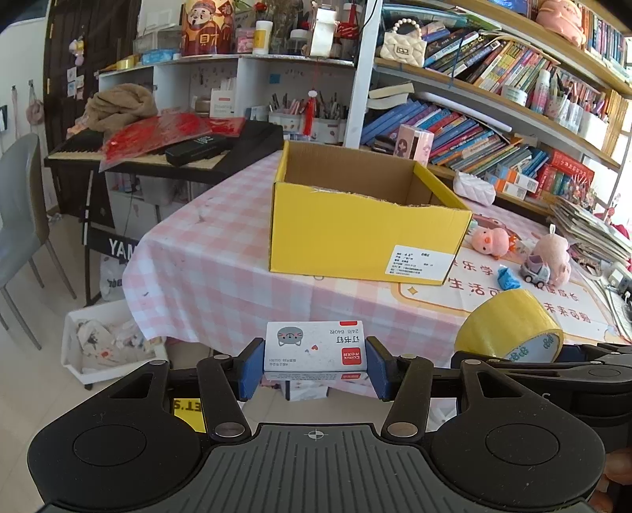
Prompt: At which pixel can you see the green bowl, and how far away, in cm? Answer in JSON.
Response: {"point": null, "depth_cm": null}

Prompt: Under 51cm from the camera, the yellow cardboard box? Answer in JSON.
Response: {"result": true}

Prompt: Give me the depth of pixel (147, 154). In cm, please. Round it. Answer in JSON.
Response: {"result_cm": 67}

